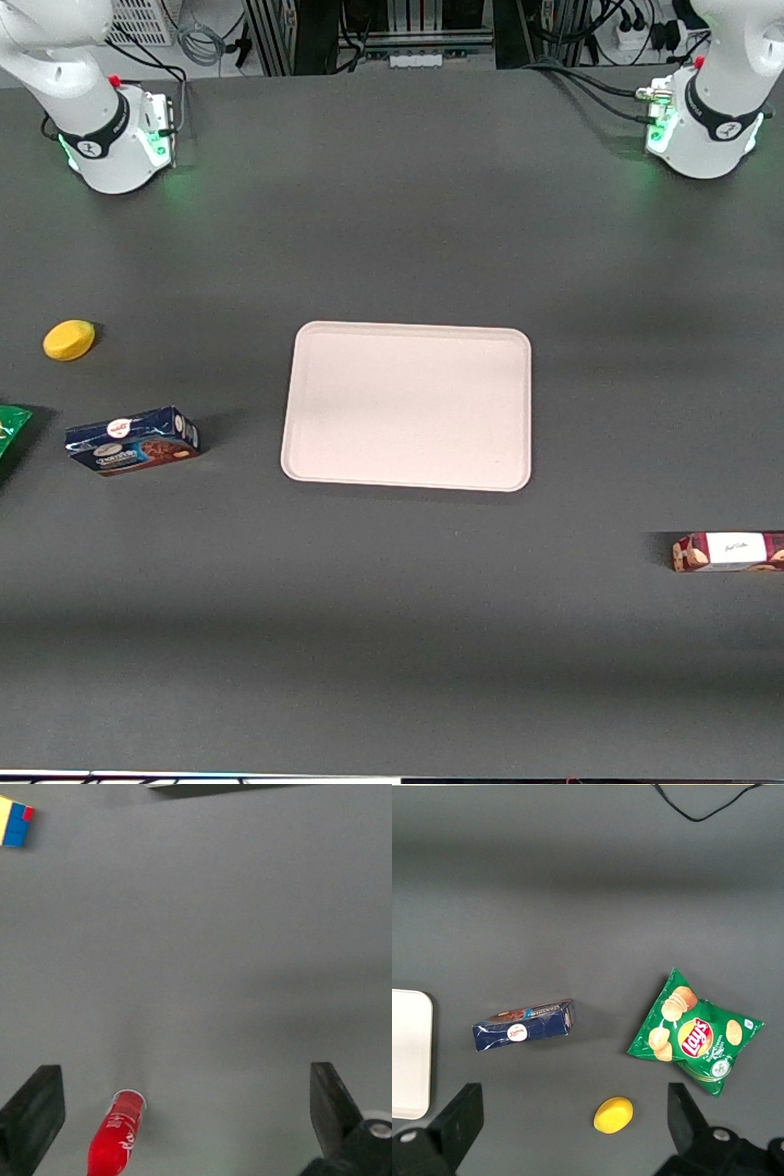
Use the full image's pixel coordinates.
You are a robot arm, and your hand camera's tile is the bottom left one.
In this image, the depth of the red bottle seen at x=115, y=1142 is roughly forty-nine centimetres.
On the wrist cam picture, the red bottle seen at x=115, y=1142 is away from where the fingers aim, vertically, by twenty-four centimetres down.
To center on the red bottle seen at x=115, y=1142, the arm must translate left.
